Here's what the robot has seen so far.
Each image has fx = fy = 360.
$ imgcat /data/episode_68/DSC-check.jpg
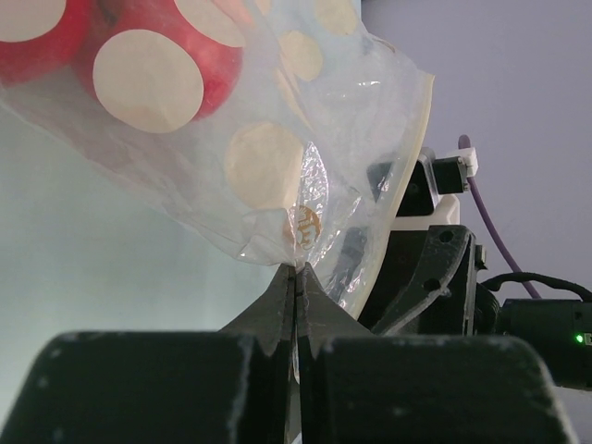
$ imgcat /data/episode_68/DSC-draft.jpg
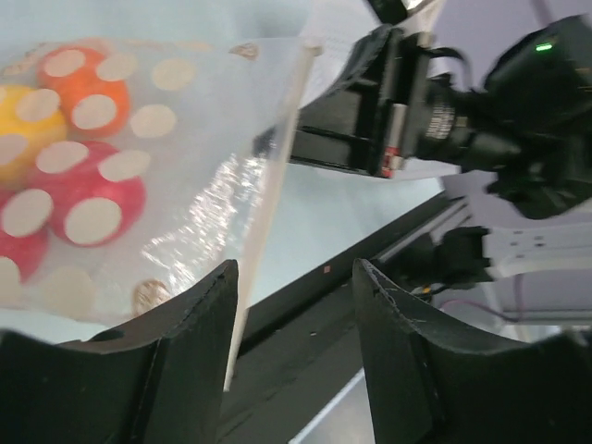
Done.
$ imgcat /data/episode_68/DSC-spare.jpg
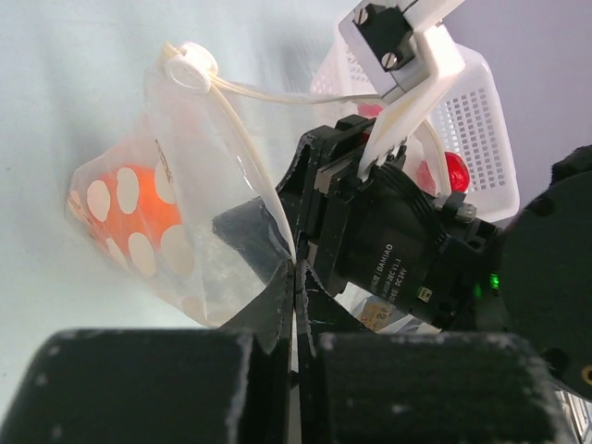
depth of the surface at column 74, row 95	0.32 m
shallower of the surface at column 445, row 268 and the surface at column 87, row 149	the surface at column 445, row 268
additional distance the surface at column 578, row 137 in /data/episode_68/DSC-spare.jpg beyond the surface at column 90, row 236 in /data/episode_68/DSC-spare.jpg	0.31 m
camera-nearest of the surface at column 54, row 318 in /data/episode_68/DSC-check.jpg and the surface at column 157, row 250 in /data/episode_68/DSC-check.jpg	the surface at column 54, row 318 in /data/episode_68/DSC-check.jpg
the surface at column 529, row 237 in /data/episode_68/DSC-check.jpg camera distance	0.76 m
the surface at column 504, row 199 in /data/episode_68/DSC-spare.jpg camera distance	0.57 m
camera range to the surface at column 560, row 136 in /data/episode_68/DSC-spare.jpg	0.64 m
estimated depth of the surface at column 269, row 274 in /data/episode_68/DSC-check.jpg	0.40 m
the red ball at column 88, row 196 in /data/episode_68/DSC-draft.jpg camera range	0.21 m
